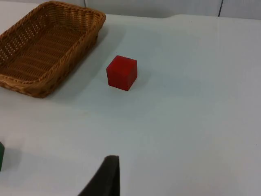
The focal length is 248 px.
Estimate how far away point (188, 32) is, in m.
0.66
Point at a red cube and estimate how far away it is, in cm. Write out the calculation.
Position in the image: (122, 71)
Opposite edges: (117, 87), (125, 57)
Size in pixels = √((125 - 117)² + (87 - 57)²) = 31 px
Actual size ≈ 6.7 cm
Distance = focal length × actual size / size in pixels = 248 × 6.7 / 31 = 53.6 cm
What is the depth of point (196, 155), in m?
0.43
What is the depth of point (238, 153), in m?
0.43
